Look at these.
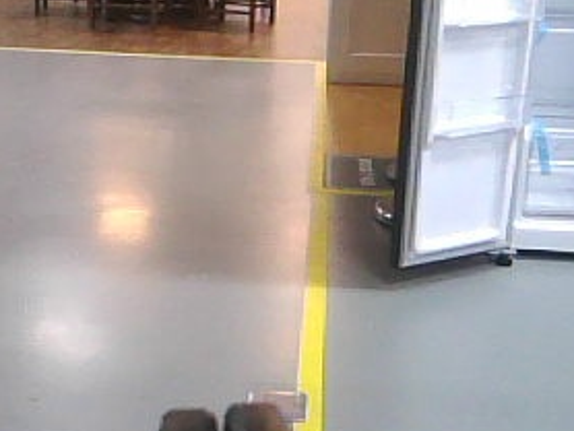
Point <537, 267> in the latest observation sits 282cm from the camera.
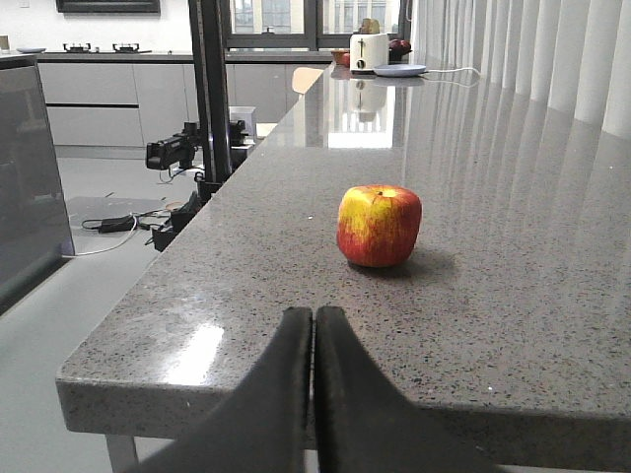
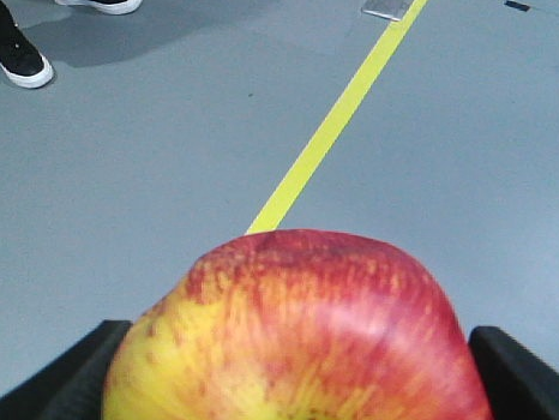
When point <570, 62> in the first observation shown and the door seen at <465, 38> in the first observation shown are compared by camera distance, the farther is point <570, 62> in the first observation shown.
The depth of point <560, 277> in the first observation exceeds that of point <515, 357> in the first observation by 47cm.
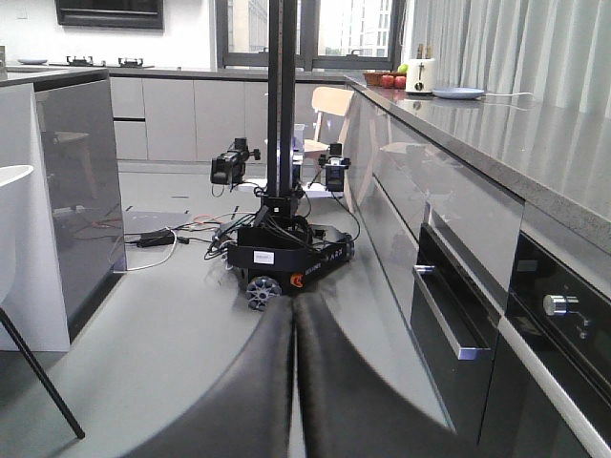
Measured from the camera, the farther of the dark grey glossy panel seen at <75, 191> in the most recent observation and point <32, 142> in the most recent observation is the dark grey glossy panel seen at <75, 191> in the most recent observation.
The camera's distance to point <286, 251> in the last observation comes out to 193cm.
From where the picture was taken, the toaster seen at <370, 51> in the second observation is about 222cm away.
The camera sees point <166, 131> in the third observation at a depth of 153cm.
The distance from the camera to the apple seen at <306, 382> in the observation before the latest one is 9cm.
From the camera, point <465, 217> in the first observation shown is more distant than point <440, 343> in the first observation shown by 35cm.
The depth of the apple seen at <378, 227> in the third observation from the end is 39cm.
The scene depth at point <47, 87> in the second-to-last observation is 167cm.
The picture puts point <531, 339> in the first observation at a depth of 237cm.
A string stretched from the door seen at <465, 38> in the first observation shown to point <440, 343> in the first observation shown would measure 74cm.
